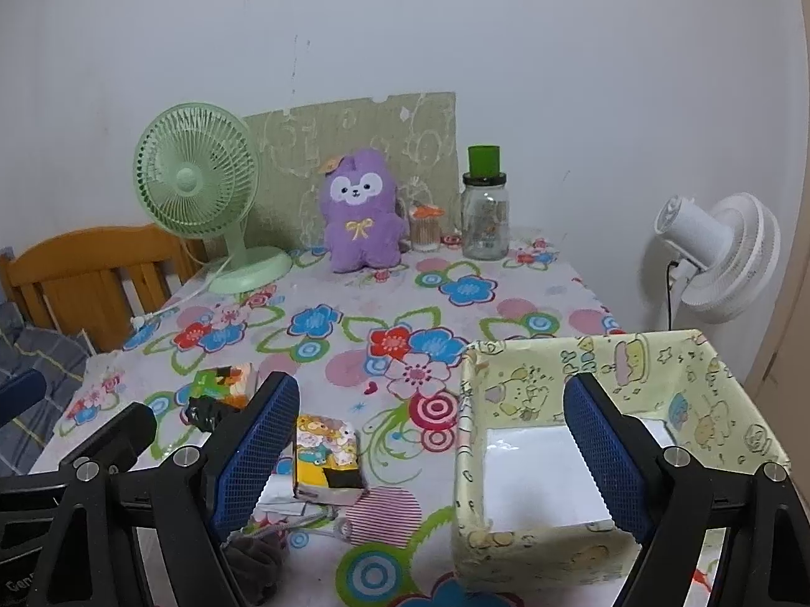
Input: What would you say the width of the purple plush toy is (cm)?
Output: 12.6 centimetres
